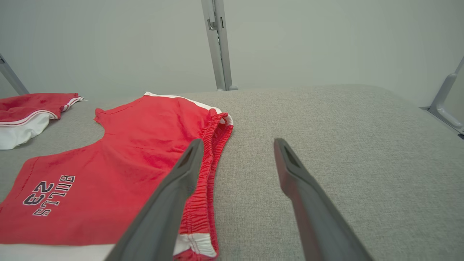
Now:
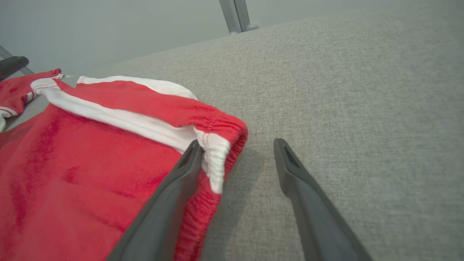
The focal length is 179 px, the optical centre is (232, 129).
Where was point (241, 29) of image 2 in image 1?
[225, 88]
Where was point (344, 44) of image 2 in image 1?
[282, 101]
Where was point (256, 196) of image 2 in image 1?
[246, 147]
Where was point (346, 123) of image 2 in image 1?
[279, 127]
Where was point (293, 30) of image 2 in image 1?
[261, 92]
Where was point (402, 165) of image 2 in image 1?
[296, 138]
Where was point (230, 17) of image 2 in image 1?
[218, 79]
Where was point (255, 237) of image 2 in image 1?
[247, 157]
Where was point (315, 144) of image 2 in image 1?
[268, 132]
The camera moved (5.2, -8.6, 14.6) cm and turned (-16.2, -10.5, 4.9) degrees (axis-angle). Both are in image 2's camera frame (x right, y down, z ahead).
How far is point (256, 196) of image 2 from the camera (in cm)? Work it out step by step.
In image 1: (246, 147)
Lens distortion: small
Without the rotation = (246, 147) rotated by (16.2, 10.5, -4.9) degrees = (280, 93)
Disparity in y = 93 - 196 = -103 px
Pixels from centre = 93 - 129 = -36 px
Depth = (focal length × move down - pixels from centre × move ahead) / disparity = (179 × (-8.6) - (-36) × 14.6) / (-103) = (-1539.4 - (-525.6)) / (-103) = -1013.8 / (-103) = 9.8 cm
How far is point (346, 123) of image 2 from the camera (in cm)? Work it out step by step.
In image 1: (279, 127)
Lens distortion: small
Without the rotation = (279, 127) rotated by (16.2, 10.5, -4.9) degrees = (317, 67)
Disparity in y = 67 - 123 = -56 px
Pixels from centre = 67 - 129 = -62 px
Depth = (focal length × move down - pixels from centre × move ahead) / disparity = (179 × (-8.6) - (-62) × 14.6) / (-56) = (-1539.4 - (-905.2)) / (-56) = -634.2 / (-56) = 11.3 cm
